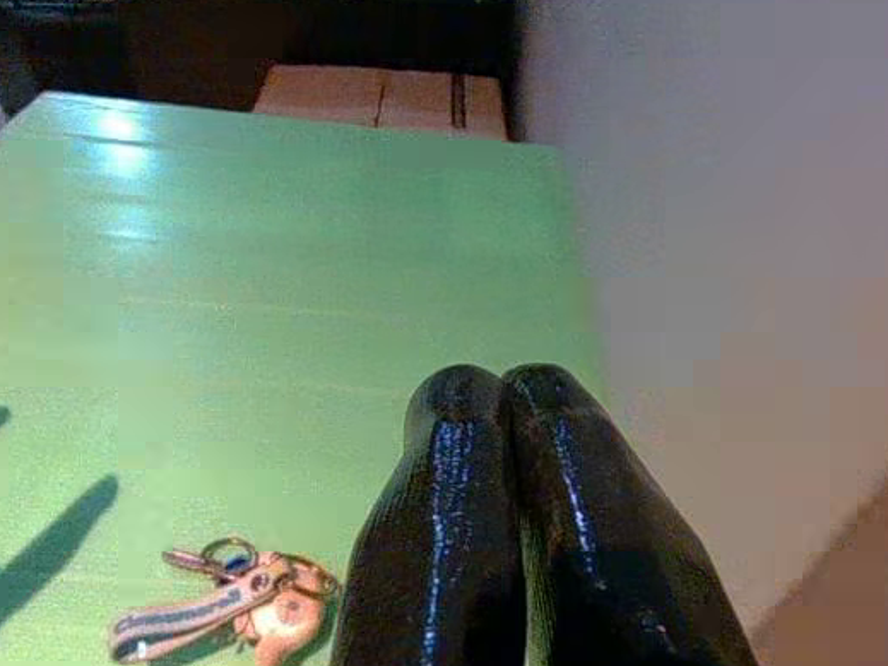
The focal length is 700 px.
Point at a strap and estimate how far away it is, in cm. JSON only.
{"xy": [144, 634], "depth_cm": 27.7}
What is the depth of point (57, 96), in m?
0.602
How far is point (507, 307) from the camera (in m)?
0.453
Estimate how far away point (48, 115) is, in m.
0.581
